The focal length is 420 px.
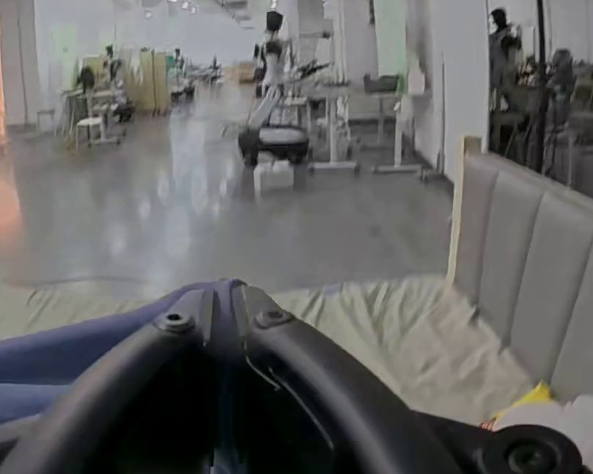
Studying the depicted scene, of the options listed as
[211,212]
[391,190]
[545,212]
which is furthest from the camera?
[391,190]

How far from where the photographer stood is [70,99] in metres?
5.829

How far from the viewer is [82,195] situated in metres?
3.469

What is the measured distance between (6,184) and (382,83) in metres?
3.921

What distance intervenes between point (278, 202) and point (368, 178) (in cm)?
90.6

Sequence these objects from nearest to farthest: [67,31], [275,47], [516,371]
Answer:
[516,371] < [275,47] < [67,31]

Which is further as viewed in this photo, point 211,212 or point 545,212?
point 211,212

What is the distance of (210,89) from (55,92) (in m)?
2.842

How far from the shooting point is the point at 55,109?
245.96 inches

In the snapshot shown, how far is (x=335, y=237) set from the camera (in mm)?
2669

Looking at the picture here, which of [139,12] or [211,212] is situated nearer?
[211,212]

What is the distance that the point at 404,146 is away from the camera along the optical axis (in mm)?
4446

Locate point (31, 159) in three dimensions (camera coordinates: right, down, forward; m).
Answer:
(-3.450, -0.851, 4.663)

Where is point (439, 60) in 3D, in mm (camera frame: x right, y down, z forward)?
(1230, -1374, 3137)

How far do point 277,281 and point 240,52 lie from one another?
18.785 ft

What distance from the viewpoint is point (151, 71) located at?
6491 mm

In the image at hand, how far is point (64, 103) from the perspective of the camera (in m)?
6.003

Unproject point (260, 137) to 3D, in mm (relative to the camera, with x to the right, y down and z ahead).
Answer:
(-345, -975, 4010)

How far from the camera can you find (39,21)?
5.475 m

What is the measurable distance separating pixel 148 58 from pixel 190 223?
4909mm

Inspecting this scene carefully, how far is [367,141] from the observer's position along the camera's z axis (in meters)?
5.007

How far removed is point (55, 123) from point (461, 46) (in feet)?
21.362

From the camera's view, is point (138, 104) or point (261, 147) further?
point (138, 104)
